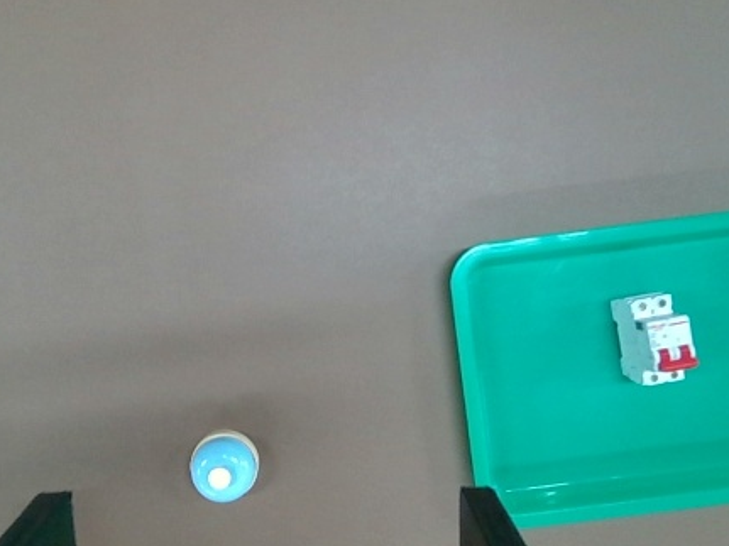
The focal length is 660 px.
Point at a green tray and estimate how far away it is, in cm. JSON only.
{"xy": [574, 442], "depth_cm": 61.8}
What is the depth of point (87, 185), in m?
0.621
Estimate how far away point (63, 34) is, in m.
0.617
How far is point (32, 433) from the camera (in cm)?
62.9
